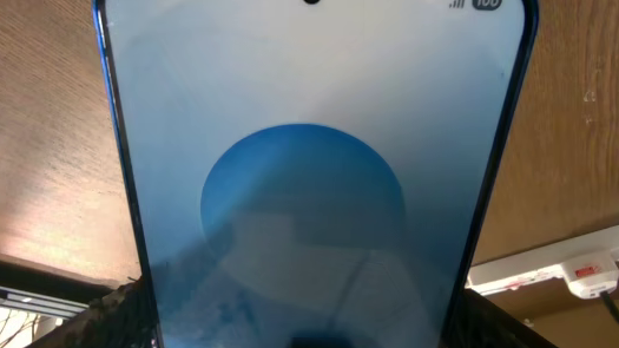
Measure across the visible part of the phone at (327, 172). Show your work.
Real size ≈ 7.4 cm
Edge pixels: (124, 171), (494, 173)
Apparent size = √((494 - 124)² + (173 - 171)²) = 370 px
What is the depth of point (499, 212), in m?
0.371
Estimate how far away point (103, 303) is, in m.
0.078
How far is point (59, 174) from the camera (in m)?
0.261
